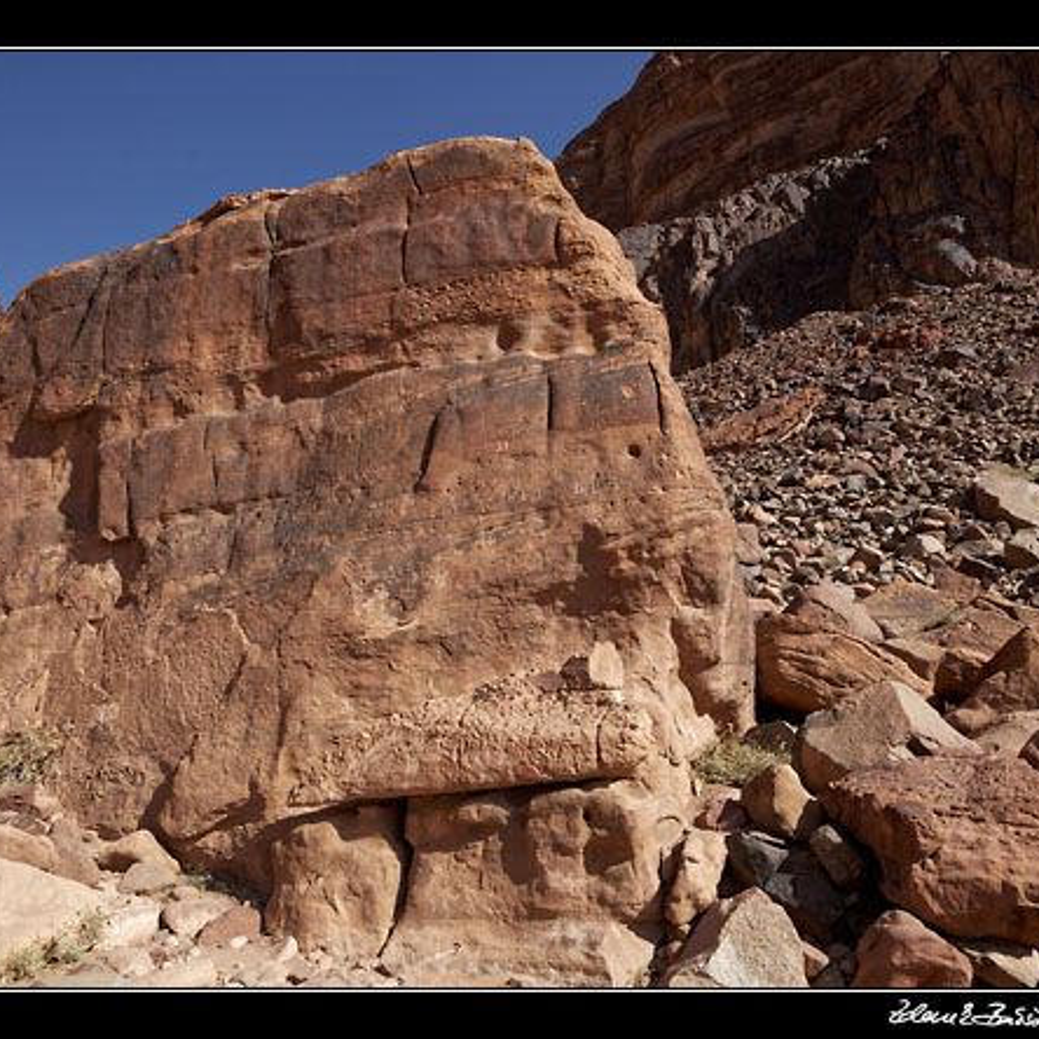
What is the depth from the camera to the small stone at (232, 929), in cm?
516.8
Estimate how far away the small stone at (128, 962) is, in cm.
473.8
